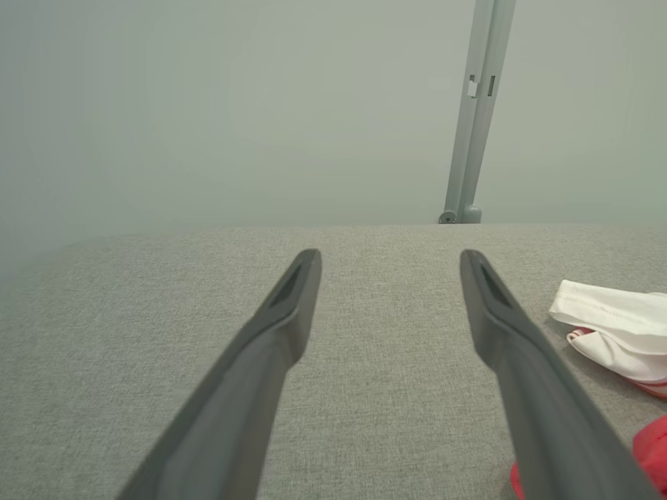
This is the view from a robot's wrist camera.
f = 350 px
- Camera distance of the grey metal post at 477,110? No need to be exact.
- 61 centimetres
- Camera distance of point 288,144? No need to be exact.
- 64 centimetres
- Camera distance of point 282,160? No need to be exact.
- 65 centimetres
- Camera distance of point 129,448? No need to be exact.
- 20 centimetres
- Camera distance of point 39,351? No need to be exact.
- 26 centimetres
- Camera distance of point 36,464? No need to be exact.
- 20 centimetres
